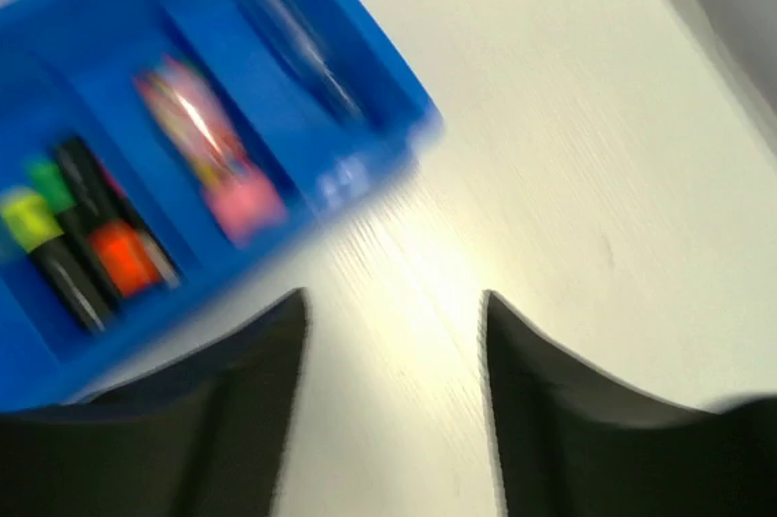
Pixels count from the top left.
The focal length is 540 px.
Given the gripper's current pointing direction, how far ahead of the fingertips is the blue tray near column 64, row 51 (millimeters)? 230
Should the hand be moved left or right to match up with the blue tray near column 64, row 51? left
